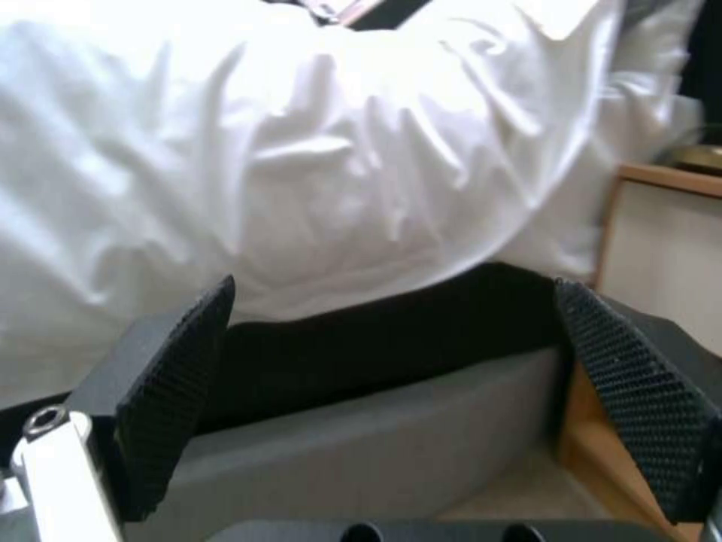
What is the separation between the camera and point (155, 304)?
0.31 metres

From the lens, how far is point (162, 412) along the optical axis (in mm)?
84

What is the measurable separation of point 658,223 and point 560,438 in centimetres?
34.4

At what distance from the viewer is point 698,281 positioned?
1.637ft

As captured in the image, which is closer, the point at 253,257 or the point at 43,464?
the point at 43,464

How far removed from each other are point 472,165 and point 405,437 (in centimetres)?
30.5

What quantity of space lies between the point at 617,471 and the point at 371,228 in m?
0.56

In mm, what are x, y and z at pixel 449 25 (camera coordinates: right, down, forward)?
(101, -209, 416)

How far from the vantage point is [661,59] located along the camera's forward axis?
60.1 cm

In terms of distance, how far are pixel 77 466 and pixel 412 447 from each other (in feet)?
1.74

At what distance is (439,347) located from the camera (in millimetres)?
553

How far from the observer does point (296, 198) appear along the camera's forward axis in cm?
35.6

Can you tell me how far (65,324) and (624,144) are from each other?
2.422 ft

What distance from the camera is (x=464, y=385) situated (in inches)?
23.56

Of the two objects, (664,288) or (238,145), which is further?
(664,288)

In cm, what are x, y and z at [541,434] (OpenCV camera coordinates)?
(36.6, 24.9, 73.2)

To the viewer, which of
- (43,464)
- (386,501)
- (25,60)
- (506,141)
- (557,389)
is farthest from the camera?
(557,389)

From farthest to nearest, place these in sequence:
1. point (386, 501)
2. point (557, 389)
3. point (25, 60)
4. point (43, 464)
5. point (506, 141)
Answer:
1. point (557, 389)
2. point (386, 501)
3. point (506, 141)
4. point (25, 60)
5. point (43, 464)

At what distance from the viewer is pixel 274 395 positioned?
1.473ft

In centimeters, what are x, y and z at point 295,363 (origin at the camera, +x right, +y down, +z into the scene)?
(-7.9, 8.5, 44.8)

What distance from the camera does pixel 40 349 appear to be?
286mm

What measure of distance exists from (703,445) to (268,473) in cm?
43.5
